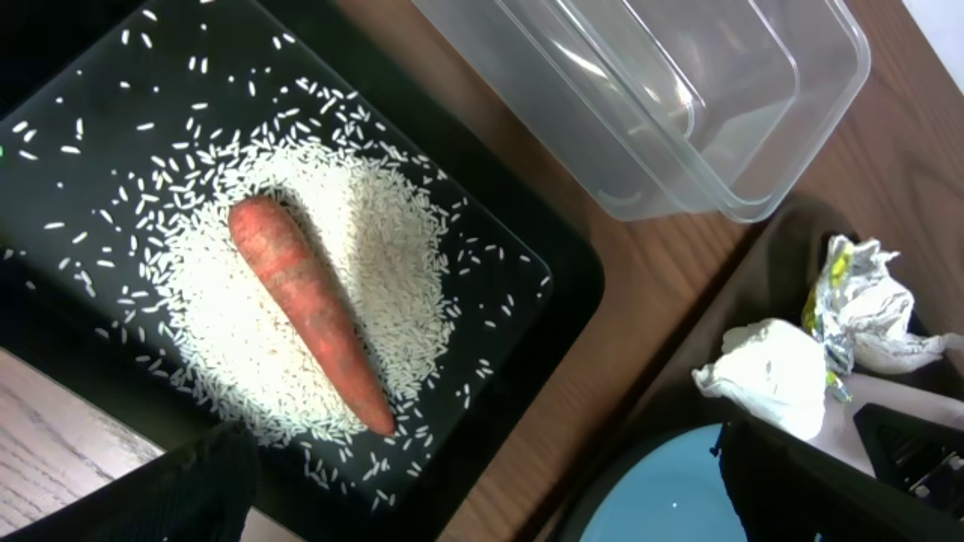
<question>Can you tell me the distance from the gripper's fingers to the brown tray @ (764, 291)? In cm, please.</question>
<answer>I estimate 31.3 centimetres.</answer>
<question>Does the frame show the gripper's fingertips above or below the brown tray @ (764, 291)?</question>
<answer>In the frame, the gripper's fingertips are below the brown tray @ (764, 291).</answer>
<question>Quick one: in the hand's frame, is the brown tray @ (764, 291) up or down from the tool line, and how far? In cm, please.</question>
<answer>In the gripper's own frame, the vertical correction needed to align with the brown tray @ (764, 291) is 8.9 centimetres down.</answer>
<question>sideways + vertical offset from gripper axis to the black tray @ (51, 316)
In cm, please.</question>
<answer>The gripper should go 18.6 centimetres left and 3.7 centimetres down.</answer>
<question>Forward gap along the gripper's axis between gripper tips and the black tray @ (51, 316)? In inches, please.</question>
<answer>I'd say 4.2 inches.</answer>
